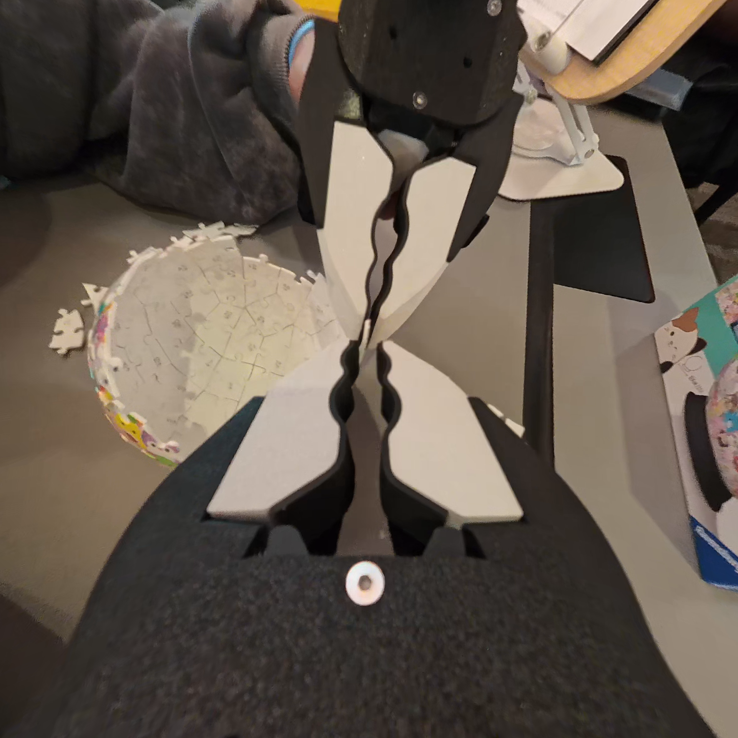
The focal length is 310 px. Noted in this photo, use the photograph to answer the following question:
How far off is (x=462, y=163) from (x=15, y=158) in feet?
1.443

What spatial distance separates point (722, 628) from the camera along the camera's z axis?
17.9cm

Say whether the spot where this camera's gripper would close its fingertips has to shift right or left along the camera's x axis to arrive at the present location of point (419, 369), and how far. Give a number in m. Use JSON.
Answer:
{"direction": "right", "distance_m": 0.018}

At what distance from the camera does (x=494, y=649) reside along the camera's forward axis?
0.140 ft

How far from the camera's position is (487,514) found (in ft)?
0.207

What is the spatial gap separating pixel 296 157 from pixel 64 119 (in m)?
0.220

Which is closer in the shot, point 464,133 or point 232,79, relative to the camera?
point 464,133

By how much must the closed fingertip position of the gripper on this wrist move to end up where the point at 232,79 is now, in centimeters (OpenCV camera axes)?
(-9.9, -20.0, 8.2)

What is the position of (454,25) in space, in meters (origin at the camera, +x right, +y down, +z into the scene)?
(0.033, -0.132, 0.119)

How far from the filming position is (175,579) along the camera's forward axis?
0.053 meters

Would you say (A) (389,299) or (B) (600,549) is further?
(A) (389,299)

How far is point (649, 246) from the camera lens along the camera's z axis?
0.328 meters

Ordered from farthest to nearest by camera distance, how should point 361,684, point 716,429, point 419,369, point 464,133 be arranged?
point 716,429 → point 464,133 → point 419,369 → point 361,684

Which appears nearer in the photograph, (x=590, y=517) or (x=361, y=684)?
(x=361, y=684)

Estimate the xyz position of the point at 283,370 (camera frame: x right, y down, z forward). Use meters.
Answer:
(-0.062, 0.001, 0.225)

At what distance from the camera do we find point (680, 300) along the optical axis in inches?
11.61

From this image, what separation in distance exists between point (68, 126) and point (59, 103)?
22 mm

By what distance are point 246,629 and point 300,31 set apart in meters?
0.276

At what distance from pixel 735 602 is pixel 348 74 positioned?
1.137 ft

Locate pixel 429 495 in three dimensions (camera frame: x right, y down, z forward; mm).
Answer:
(13, 27, 67)

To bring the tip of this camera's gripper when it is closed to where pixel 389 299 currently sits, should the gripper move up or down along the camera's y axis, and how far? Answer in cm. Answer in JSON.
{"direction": "up", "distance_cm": 2.2}

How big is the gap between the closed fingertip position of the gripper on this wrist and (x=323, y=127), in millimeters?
91

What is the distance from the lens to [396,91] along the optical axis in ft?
0.399

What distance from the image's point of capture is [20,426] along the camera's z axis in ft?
0.726

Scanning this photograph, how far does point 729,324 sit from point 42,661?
0.459 m

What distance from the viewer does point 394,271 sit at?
0.466ft

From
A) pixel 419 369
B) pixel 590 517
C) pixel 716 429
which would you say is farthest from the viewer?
pixel 716 429
